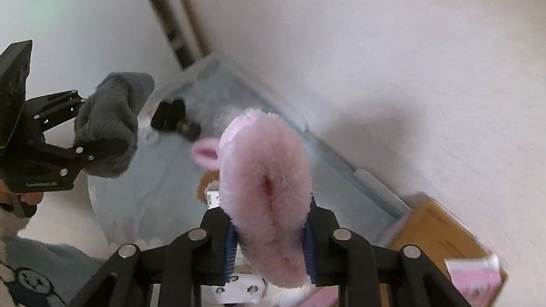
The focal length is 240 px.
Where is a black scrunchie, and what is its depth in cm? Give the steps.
Location: (166, 115)
Edges: (174, 132), (184, 100)
Apparent size = √((184 − 174)² + (132 − 100)²) = 34 px
Physical size ≈ 5.9 cm
Distance = focal length × physical size ÷ apparent size = 240 × 5.9 ÷ 34 = 41.6 cm
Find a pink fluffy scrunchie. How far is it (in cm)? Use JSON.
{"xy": [267, 195], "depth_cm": 8.7}
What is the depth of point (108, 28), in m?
0.330
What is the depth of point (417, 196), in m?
0.227
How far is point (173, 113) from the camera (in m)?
0.378
